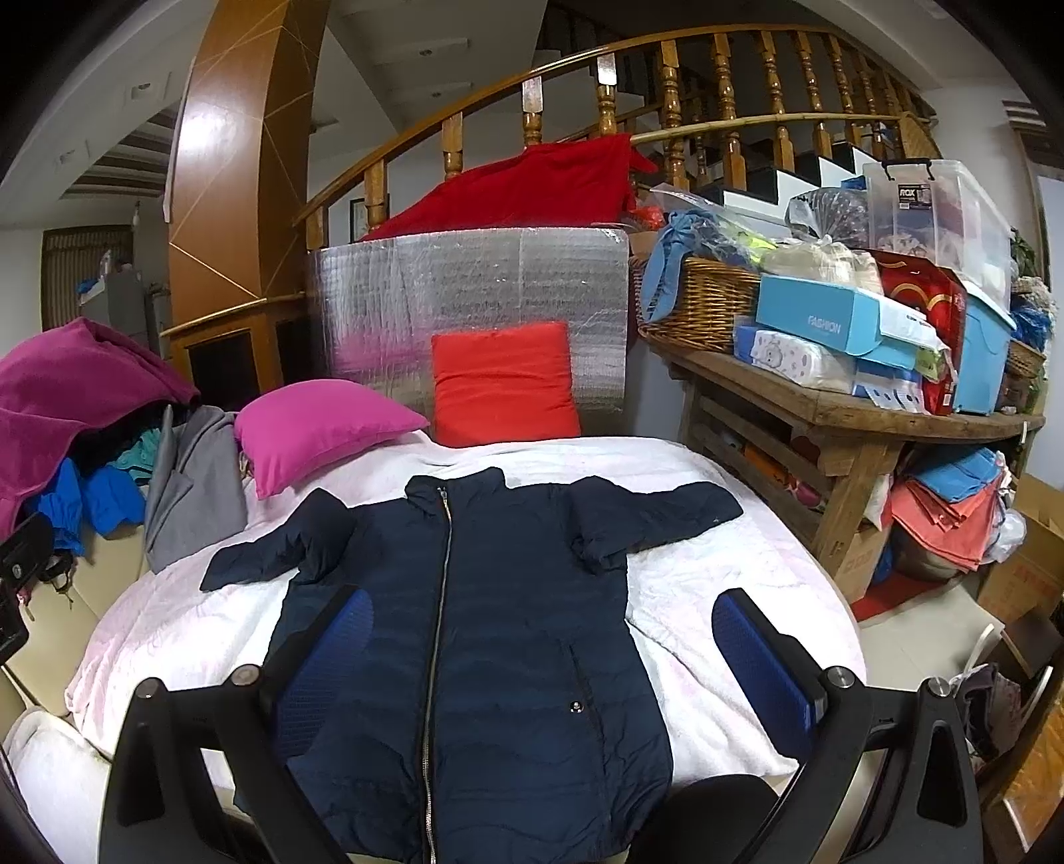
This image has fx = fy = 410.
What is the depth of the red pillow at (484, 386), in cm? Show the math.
Real span ≈ 39.0 cm
Edges: (435, 391), (570, 378)
Span in the image = √((570 − 435)² + (391 − 378)²) = 136 px
Depth = focal length × real span / span in the image = 410 × 39.0 / 136 = 117.6 cm
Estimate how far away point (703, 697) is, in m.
0.375
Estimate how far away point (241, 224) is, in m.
0.768
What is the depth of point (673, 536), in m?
0.616
